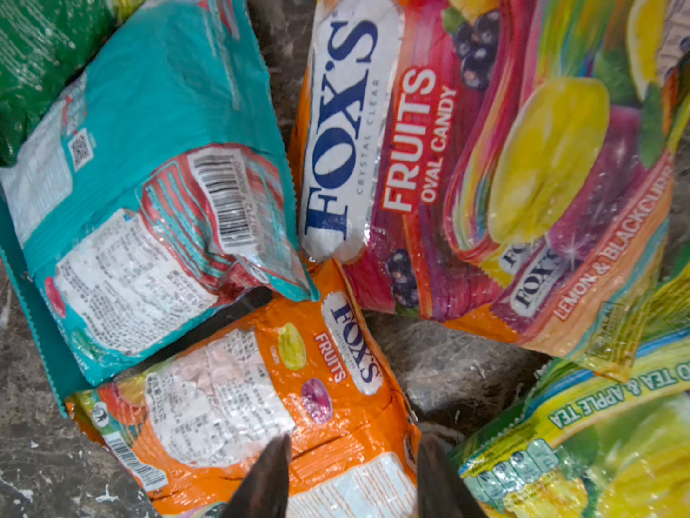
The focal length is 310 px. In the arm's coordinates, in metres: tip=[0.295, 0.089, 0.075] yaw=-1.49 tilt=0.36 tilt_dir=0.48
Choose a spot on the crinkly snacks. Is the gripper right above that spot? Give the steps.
Crinkly snacks: at (485, 169)
Spot straight below the gripper: (361, 392)
Error right in the image ~ 0.044 m
Error up in the image ~ 0.083 m
Image right, in the arm's axes = (cos(yaw), sin(yaw)) = (cos(-1.49), sin(-1.49)) = (0.081, -0.997)
Image up, in the arm's axes = (-sin(yaw), cos(yaw)) = (0.997, 0.081)
Move = error right * image right + error up * image up = 0.044 * (0.081, -0.997) + 0.083 * (0.997, 0.081) = (0.086, -0.037) m
New position = tip + move = (0.295, 0.089) + (0.086, -0.037) = (0.381, 0.052) m
Distance to move = sqrt(0.086**2 + (-0.037)**2) = 0.094 m
Lined up (within 0.02 m)? 0.094 >= 0.02, so no
